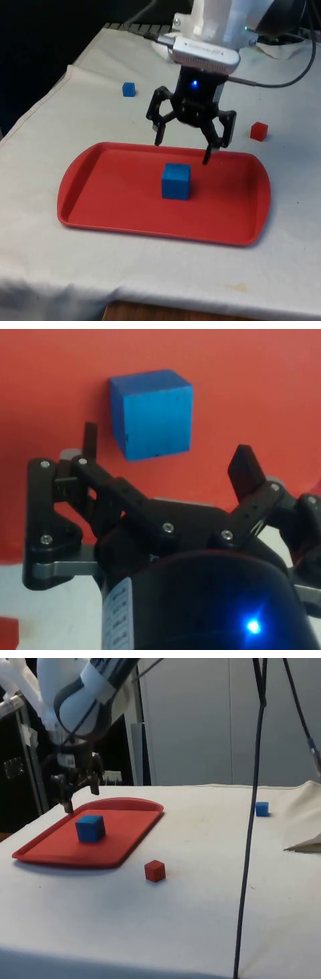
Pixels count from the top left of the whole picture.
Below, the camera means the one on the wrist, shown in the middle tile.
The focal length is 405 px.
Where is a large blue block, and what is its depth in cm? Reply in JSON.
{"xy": [151, 412], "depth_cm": 27.7}
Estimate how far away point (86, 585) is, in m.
0.422
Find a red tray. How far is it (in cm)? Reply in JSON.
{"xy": [13, 389], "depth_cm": 29.9}
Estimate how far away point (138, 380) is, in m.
0.296
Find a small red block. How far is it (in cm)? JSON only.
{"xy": [1, 632], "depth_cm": 40.8}
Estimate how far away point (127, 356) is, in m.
0.303
